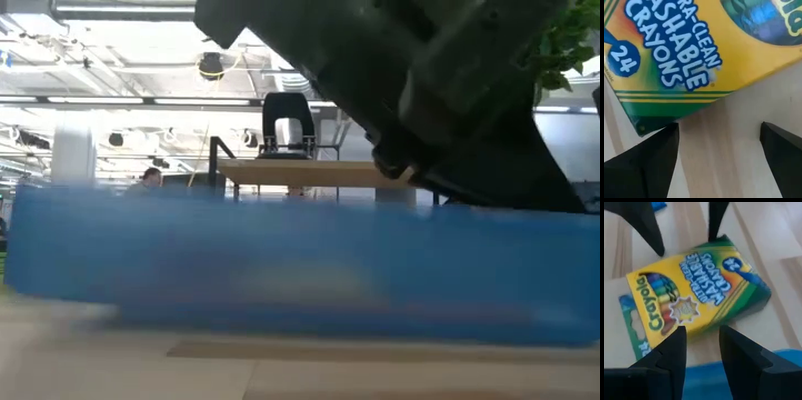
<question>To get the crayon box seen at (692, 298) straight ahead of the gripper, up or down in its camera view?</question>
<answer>Up</answer>
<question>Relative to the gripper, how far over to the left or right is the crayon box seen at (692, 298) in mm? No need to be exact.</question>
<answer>Left 5 mm</answer>
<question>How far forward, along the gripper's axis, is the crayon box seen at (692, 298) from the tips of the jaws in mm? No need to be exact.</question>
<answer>Approx. 35 mm</answer>
